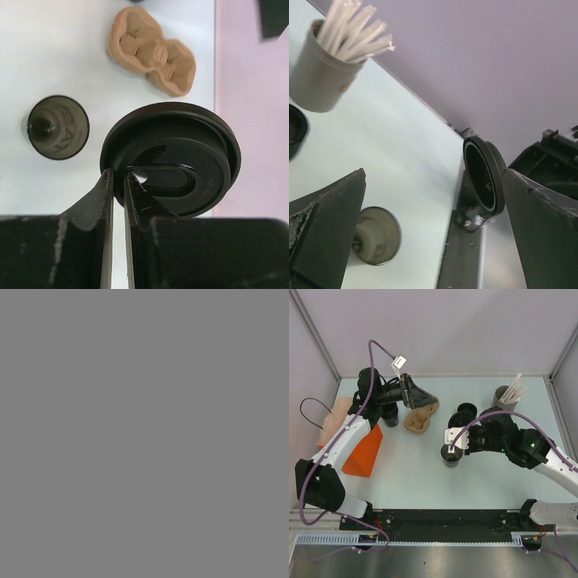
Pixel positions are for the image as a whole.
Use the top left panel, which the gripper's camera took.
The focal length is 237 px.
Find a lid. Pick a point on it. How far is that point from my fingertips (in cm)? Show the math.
Where the fingertips would meet: pixel (118, 172), depth ≈ 14.9 cm
Lid: pixel (178, 149), depth ≈ 13.0 cm
Forward = object depth - fingertip depth = 13.0 - 14.9 = -1.9 cm
Right of the fingertips ≈ 3.3 cm
Down from the fingertips ≈ -1.5 cm
Total distance = √(forward² + right² + down²) = √((-1.9)² + 3.3² + (-1.5)²) = 4.1 cm
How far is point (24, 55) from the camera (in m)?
0.37
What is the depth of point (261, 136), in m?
0.60
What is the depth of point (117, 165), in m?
0.14
